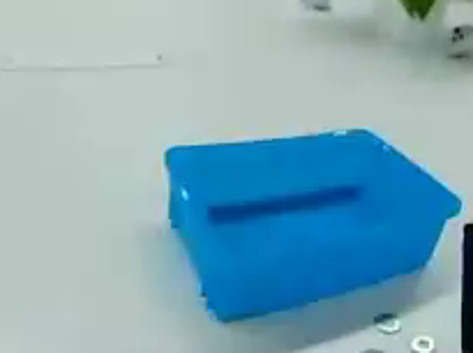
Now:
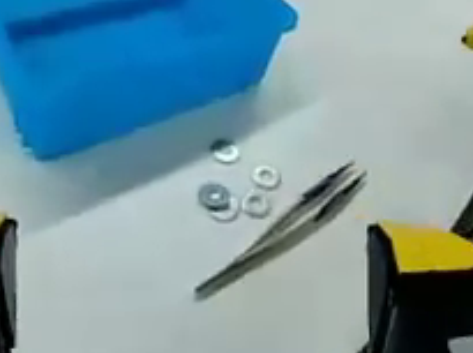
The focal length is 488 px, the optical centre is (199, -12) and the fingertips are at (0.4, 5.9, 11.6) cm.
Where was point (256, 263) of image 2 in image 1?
out of view
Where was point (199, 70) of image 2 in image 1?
[370, 252]
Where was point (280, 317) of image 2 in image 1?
out of view
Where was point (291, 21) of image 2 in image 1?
[456, 208]
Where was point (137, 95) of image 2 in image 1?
[315, 271]
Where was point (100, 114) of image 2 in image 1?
[280, 287]
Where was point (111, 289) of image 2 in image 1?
out of view
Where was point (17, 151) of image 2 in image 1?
[201, 312]
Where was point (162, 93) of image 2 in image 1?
[337, 271]
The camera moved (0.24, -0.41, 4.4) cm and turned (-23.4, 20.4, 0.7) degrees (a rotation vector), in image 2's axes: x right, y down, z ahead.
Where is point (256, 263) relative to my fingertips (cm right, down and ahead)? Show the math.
In image 1: out of view, so can't triangulate
Estimated depth ≈ 19.8 cm
Right of the camera ≈ 2.6 cm
Down from the camera ≈ 12.6 cm
Offset = (right, down, depth) - fingertips = (2.6, 12.6, 19.8) - (0.4, 5.9, 11.6) = (2.2, 6.7, 8.2) cm
Between the fingers? no
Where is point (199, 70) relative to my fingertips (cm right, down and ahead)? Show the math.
In image 1: (370, 252)
Lens distortion: too large to triangulate
Estimated depth ≈ 25.2 cm
Right of the camera = (x - centre x) * depth / focal length = (199 - 199) * 25.2 / 488 = 0.0 cm
Down from the camera = (y - centre y) * depth / focal length = (70 - (-12)) * 25.2 / 488 = 4.2 cm
Offset = (right, down, depth) - fingertips = (0.0, 4.2, 25.2) - (0.4, 5.9, 11.6) = (-0.4, -1.7, 13.6) cm
Between the fingers? no
